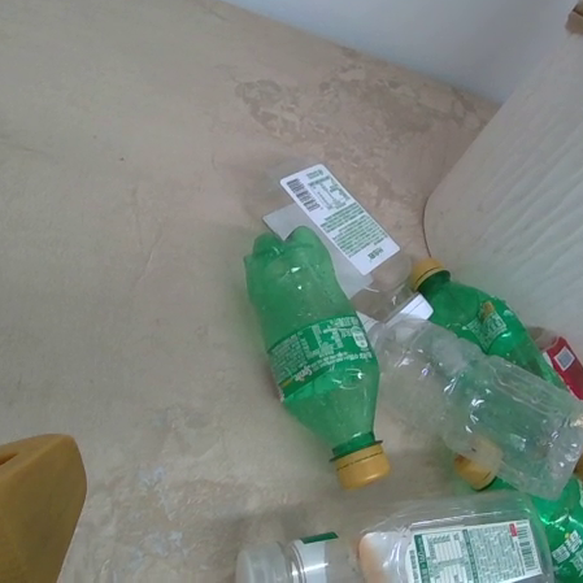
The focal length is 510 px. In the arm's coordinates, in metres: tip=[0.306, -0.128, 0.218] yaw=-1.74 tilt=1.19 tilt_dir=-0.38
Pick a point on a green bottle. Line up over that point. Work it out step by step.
Green bottle: at (317, 351)
Going straight down, the gripper lands at: (127, 582)
Offset right in the picture ~ 0.066 m
Offset up in the picture ~ 0.110 m
Picture right, in the arm's axes = (cos(yaw), sin(yaw)) = (cos(-1.74), sin(-1.74)) = (-0.168, -0.986)
Picture up, in the arm's axes = (-sin(yaw), cos(yaw)) = (0.986, -0.168)
Move = offset right * picture right + offset up * picture up = 0.066 * (-0.168, -0.986) + 0.110 * (0.986, -0.168) = (0.097, -0.084) m
Target = tip + move = (0.306, -0.128) + (0.097, -0.084) = (0.403, -0.212) m
Distance to move = sqrt(0.097**2 + (-0.084)**2) = 0.128 m
Lined up to begin with (within 0.02 m)? 0.128 >= 0.02, so no
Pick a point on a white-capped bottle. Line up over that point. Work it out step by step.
White-capped bottle: at (421, 551)
Going straight down, the gripper lands at: (127, 582)
Offset right in the picture ~ 0.125 m
Offset up in the picture ~ 0.014 m
Picture right, in the arm's axes = (cos(yaw), sin(yaw)) = (cos(-1.74), sin(-1.74)) = (-0.168, -0.986)
Picture up, in the arm's axes = (-sin(yaw), cos(yaw)) = (0.986, -0.168)
Move = offset right * picture right + offset up * picture up = 0.125 * (-0.168, -0.986) + 0.014 * (0.986, -0.168) = (-0.007, -0.126) m
Target = tip + move = (0.306, -0.128) + (-0.007, -0.126) = (0.299, -0.254) m
Distance to move = sqrt((-0.007)**2 + (-0.126)**2) = 0.126 m
Lined up to begin with (within 0.02 m)? 0.126 >= 0.02, so no
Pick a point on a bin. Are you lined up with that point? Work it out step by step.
Bin: at (564, 207)
Going straight down, the gripper lands at: (127, 582)
Offset right in the picture ~ 0.213 m
Offset up in the picture ~ 0.219 m
Picture right, in the arm's axes = (cos(yaw), sin(yaw)) = (cos(-1.74), sin(-1.74)) = (-0.168, -0.986)
Picture up, in the arm's axes = (-sin(yaw), cos(yaw)) = (0.986, -0.168)
Move = offset right * picture right + offset up * picture up = 0.213 * (-0.168, -0.986) + 0.219 * (0.986, -0.168) = (0.180, -0.247) m
Target = tip + move = (0.306, -0.128) + (0.180, -0.247) = (0.486, -0.375) m
Distance to move = sqrt(0.180**2 + (-0.247)**2) = 0.306 m
Lined up (within 0.02 m)? 0.306 >= 0.02, so no
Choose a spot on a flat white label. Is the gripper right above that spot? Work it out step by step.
Flat white label: at (336, 213)
Going straight down, the gripper lands at: (127, 582)
Offset right in the picture ~ 0.086 m
Offset up in the picture ~ 0.236 m
Picture right, in the arm's axes = (cos(yaw), sin(yaw)) = (cos(-1.74), sin(-1.74)) = (-0.168, -0.986)
Picture up, in the arm's axes = (-sin(yaw), cos(yaw)) = (0.986, -0.168)
Move = offset right * picture right + offset up * picture up = 0.086 * (-0.168, -0.986) + 0.236 * (0.986, -0.168) = (0.218, -0.124) m
Target = tip + move = (0.306, -0.128) + (0.218, -0.124) = (0.524, -0.252) m
Distance to move = sqrt(0.218**2 + (-0.124)**2) = 0.251 m
Lined up (within 0.02 m)? 0.251 >= 0.02, so no
